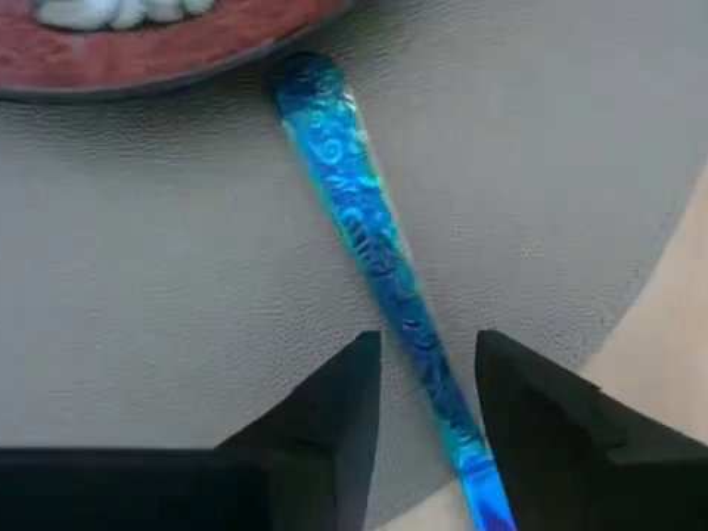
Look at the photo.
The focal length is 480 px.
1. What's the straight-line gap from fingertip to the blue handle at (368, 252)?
0.029 m.
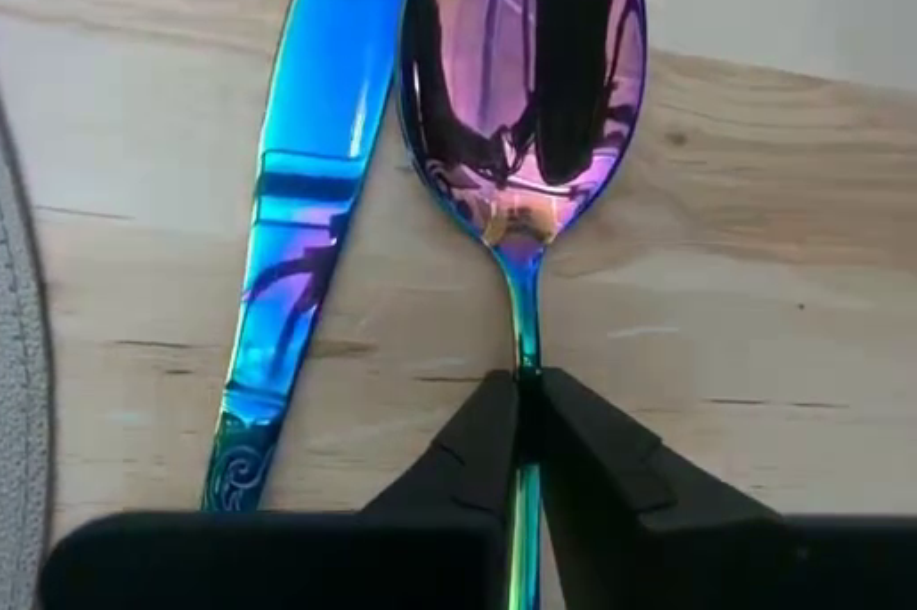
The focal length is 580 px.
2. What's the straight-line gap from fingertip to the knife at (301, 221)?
0.051 m.
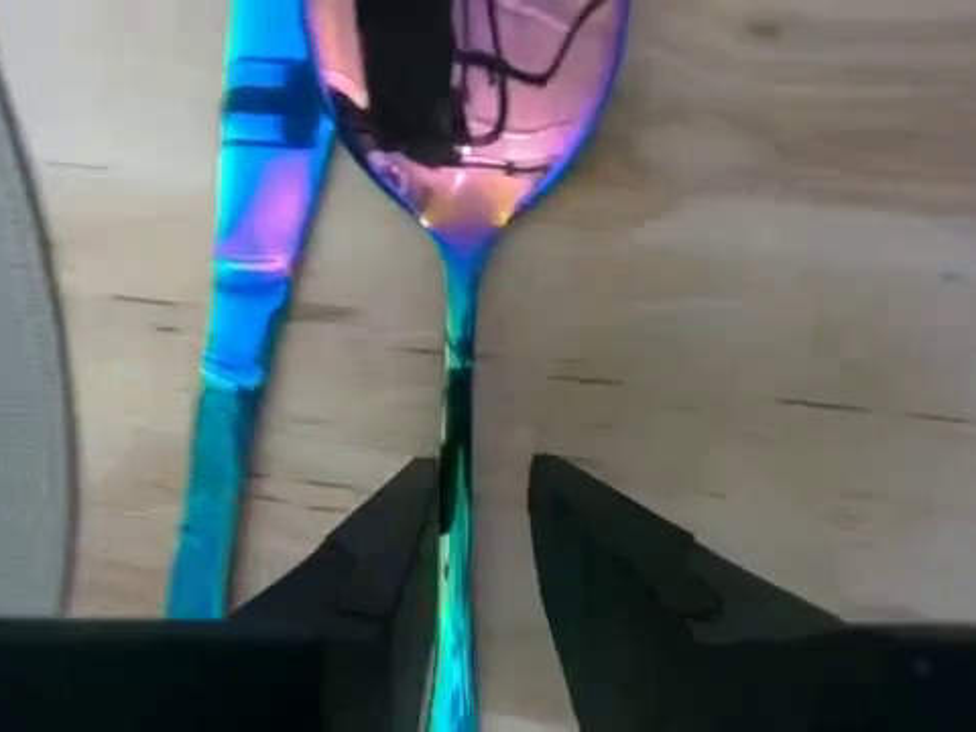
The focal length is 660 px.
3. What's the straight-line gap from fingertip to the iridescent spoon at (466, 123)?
0.056 m.
